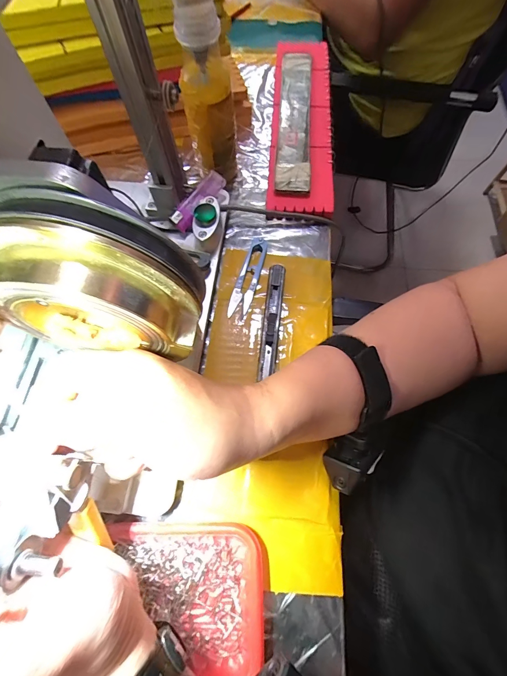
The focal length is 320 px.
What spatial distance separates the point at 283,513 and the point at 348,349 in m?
0.147

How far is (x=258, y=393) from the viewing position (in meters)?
0.198

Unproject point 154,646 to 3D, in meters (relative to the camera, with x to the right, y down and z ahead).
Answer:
(-0.054, 0.168, 0.176)

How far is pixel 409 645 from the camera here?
280mm

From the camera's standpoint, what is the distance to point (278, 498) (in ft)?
0.890

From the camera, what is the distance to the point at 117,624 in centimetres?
15.7

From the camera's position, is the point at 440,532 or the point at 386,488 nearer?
the point at 440,532

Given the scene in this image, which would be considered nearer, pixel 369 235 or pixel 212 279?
pixel 212 279

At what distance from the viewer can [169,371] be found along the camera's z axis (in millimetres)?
177

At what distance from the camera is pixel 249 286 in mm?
357

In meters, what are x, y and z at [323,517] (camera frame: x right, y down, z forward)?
(0.059, 0.149, 0.269)

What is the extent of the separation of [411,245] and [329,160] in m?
1.024

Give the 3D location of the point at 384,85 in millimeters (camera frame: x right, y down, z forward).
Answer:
(278, -536, 685)

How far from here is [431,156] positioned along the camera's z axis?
1014mm

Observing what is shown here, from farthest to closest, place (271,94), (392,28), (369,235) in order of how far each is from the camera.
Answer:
(369,235) → (392,28) → (271,94)

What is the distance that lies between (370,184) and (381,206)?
0.113 metres

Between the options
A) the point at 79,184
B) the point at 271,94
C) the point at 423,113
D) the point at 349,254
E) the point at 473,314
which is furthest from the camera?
the point at 349,254

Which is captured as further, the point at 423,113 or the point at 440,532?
the point at 423,113

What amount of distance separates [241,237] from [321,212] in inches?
4.01

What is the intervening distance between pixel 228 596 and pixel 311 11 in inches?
35.00

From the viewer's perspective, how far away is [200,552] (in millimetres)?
259

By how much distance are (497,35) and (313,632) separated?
1.015 metres

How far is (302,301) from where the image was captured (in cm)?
35.2
